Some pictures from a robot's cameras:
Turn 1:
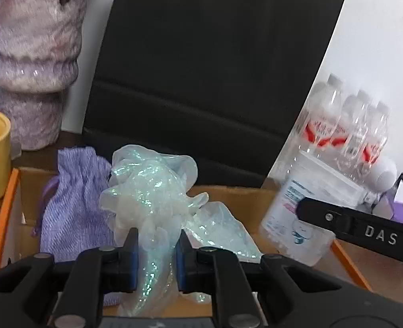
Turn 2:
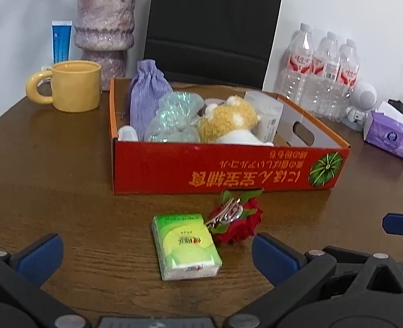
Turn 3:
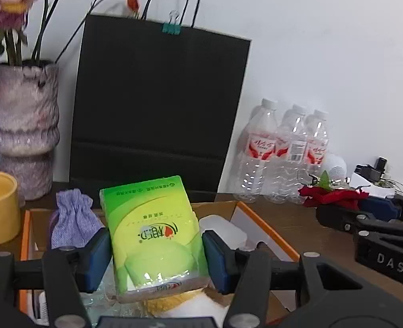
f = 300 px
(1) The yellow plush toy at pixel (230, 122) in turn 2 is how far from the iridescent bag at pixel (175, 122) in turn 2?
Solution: It's about 76mm.
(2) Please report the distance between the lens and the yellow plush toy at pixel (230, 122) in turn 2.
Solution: It's about 390mm away.
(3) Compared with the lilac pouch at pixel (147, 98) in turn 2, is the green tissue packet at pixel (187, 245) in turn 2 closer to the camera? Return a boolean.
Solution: true
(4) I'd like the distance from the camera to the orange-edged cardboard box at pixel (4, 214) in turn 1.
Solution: 180mm from the camera.
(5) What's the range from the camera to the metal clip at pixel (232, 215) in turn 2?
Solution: That's 283mm.
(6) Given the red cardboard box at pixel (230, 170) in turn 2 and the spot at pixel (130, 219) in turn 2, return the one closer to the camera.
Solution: Pretty sure it's the spot at pixel (130, 219) in turn 2.
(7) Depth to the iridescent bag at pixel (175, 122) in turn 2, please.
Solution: Close to 405mm.
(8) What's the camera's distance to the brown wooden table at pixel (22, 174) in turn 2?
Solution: The depth is 319mm.
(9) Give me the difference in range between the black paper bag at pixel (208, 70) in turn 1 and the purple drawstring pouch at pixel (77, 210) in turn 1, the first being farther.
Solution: by 107mm
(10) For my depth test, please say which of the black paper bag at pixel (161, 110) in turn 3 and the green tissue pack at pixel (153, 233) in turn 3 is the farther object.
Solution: The farther one is the black paper bag.
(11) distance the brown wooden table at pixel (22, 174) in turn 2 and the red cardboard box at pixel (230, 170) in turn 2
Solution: Somewhere around 256mm.
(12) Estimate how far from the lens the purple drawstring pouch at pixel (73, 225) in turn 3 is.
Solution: About 329mm from the camera.
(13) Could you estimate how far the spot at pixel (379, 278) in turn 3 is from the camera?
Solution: The depth is 463mm.
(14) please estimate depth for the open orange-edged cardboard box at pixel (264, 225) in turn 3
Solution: Around 432mm.
